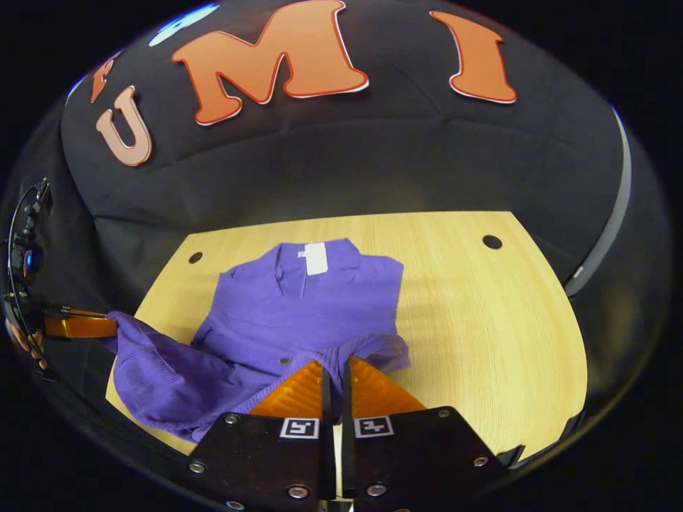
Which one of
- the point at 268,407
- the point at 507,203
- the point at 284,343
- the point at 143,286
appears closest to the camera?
the point at 268,407

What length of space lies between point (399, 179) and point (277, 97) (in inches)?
13.31

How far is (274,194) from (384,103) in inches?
14.58

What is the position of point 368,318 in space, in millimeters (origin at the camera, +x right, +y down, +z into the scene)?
(47, 119, 369)

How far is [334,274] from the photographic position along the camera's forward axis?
0.47 meters

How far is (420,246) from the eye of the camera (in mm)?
508

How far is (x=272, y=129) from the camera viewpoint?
378mm

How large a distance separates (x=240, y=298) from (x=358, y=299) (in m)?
0.24

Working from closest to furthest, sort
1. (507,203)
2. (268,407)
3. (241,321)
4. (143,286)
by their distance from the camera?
1. (268,407)
2. (241,321)
3. (507,203)
4. (143,286)

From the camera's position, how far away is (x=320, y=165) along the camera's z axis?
46.9cm

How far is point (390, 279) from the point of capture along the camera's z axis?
1.426 feet

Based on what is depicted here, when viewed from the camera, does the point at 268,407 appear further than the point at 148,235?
No

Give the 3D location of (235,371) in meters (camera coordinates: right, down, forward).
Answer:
(-0.161, 0.200, 0.279)

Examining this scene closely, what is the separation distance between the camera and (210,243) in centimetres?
66.3

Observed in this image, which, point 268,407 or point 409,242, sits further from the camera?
point 409,242

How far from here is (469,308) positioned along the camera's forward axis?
362 mm

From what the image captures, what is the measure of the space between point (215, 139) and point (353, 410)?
22.05 inches

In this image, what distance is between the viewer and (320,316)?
38.3cm

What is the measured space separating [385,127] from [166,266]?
2.602ft

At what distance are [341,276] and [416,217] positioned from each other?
11.80 inches

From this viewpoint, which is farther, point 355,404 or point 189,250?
point 189,250

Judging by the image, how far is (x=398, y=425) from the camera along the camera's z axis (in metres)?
0.06

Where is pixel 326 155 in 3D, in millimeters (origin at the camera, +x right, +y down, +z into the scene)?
(-28, -244, 442)
